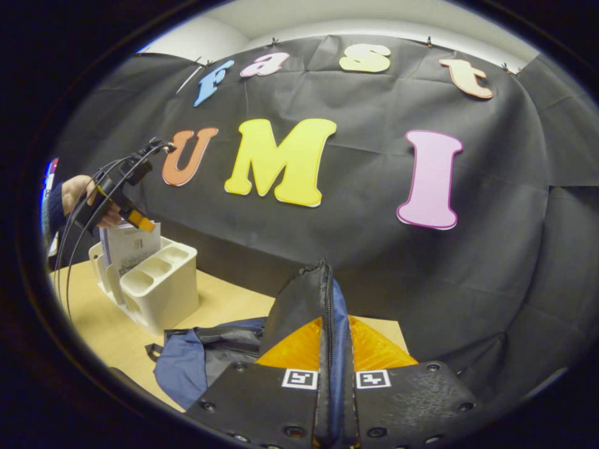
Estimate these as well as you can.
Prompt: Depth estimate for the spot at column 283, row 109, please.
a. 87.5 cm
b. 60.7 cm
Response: b

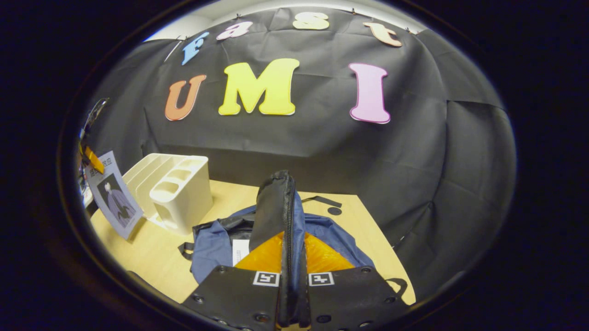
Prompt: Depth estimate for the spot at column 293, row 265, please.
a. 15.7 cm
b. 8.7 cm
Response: b

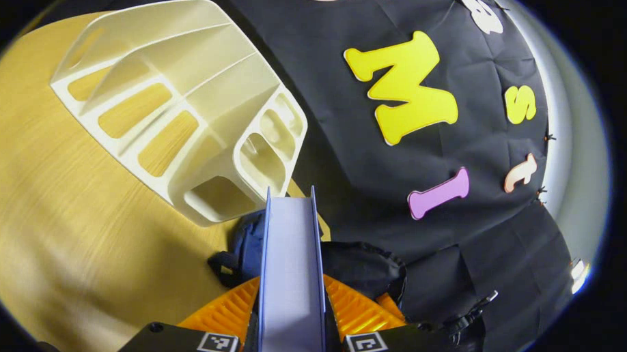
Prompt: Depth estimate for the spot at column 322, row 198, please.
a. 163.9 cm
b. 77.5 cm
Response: b

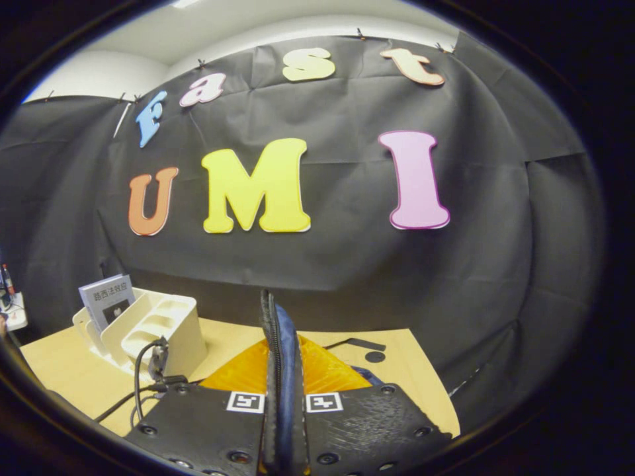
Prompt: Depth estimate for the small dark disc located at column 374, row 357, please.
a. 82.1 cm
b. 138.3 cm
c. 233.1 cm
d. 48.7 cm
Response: d

